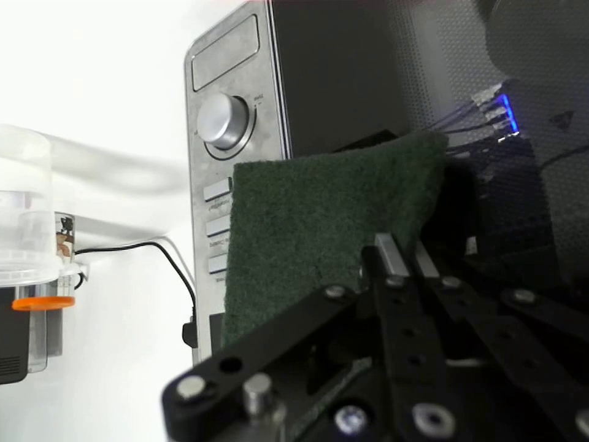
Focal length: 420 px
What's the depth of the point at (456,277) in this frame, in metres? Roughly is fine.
0.14 metres

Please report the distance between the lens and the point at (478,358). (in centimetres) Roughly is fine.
10 centimetres

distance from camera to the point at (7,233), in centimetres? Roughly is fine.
36 centimetres

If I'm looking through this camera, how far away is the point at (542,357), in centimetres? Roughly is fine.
9 centimetres

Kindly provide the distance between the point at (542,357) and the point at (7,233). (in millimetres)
406 millimetres

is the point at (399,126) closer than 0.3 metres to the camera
yes

